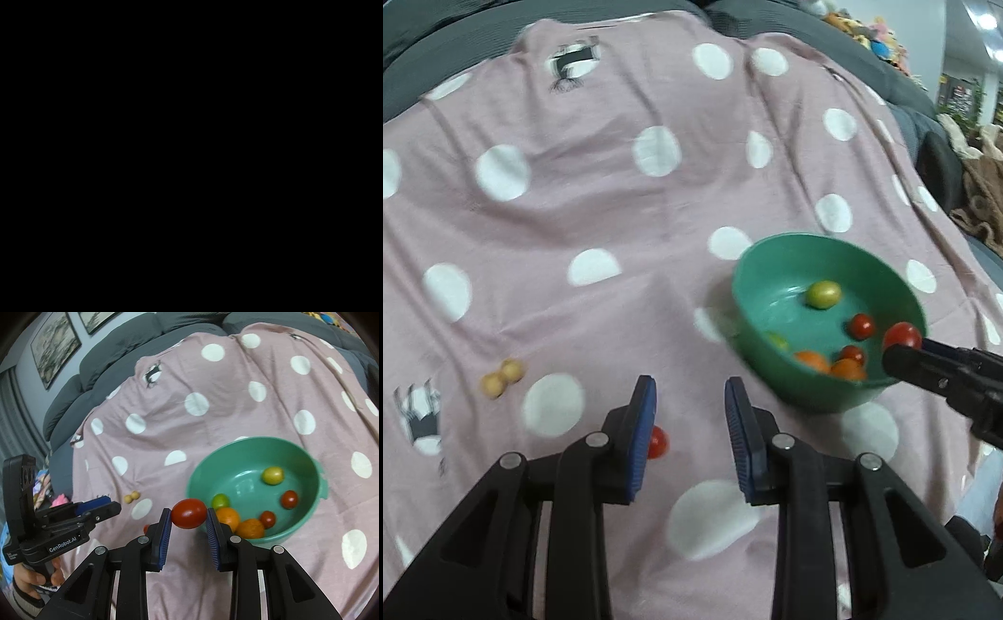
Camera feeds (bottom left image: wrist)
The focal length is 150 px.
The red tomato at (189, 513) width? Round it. Roughly 0.03m.
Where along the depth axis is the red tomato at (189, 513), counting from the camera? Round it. Roughly 0.11m.
